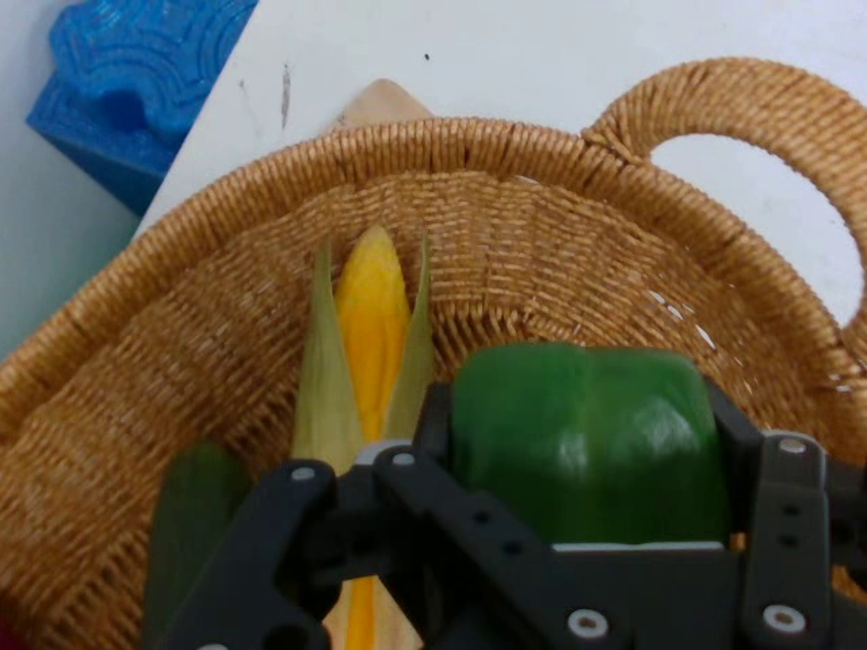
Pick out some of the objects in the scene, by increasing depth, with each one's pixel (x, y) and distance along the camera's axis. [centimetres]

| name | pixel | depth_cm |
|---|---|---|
| yellow corn cob | [373, 310] | 27.3 |
| green cucumber | [203, 488] | 27.6 |
| wicker basket | [195, 331] | 29.1 |
| light wooden object | [384, 100] | 34.9 |
| blue plastic object | [130, 80] | 43.4 |

